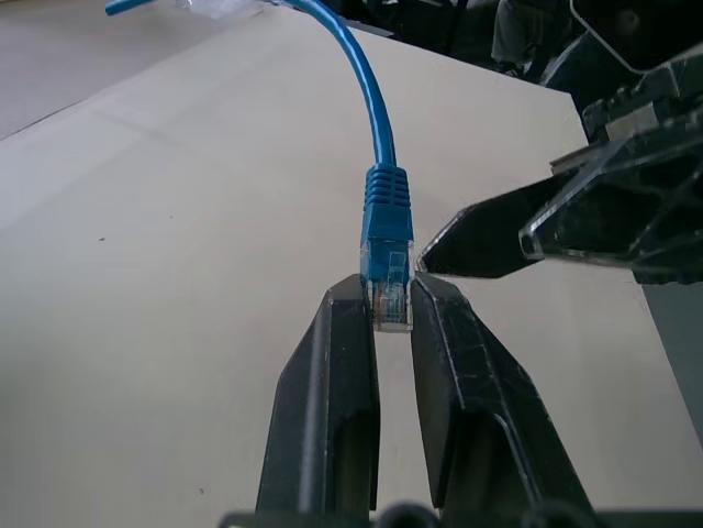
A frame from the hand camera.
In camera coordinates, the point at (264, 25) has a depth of 48 centimetres.
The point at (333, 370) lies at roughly 7 centimetres from the camera.
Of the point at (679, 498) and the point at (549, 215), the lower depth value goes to the point at (549, 215).
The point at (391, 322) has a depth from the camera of 9 centimetres.
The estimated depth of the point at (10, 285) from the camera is 18 centimetres.
